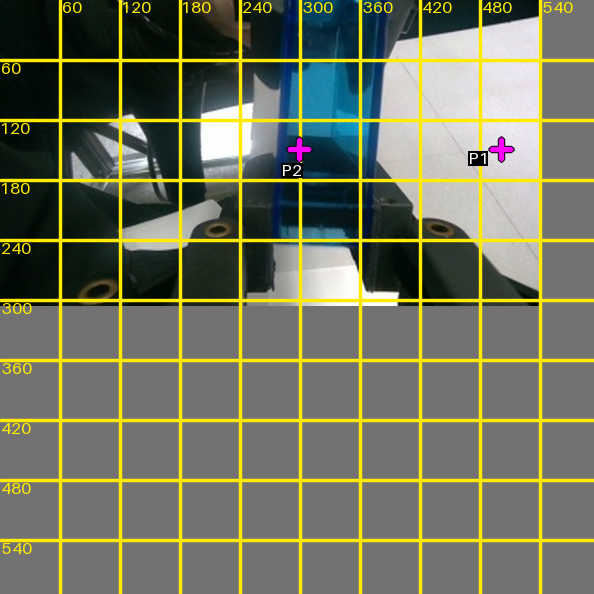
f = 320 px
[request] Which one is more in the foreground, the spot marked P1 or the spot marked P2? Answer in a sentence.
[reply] Of the spot marked P1 and the spot marked P2, nearest the camera position is the spot marked P2.
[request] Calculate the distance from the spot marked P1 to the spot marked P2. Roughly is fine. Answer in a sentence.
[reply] The actual distance between the spot marked P1 and the spot marked P2 is close to 0.28 m.
